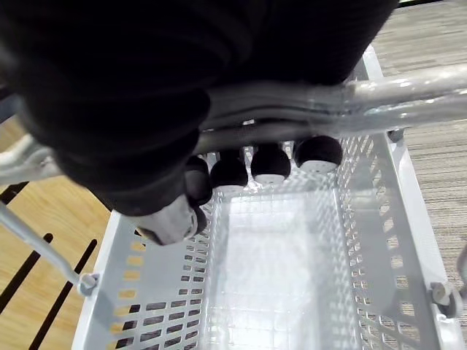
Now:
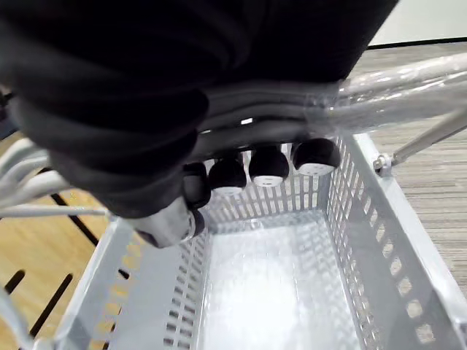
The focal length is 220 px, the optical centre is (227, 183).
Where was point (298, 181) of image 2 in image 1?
hidden
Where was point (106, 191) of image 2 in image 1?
on the gripper
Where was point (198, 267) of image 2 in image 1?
hidden
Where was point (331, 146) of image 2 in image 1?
on the gripper
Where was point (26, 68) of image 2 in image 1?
on the gripper
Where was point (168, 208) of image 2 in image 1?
on the gripper
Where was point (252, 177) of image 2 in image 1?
on the gripper
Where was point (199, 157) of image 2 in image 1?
on the gripper
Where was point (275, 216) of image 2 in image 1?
hidden
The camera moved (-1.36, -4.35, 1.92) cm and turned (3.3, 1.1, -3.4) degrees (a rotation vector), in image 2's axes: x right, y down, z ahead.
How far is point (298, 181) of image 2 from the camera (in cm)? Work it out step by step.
In image 1: hidden, so can't triangulate
Depth by eye ≈ 33.7 cm
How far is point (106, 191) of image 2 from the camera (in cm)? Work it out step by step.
In image 1: it moves with the camera, so can't triangulate
Depth by eye ≈ 6.4 cm
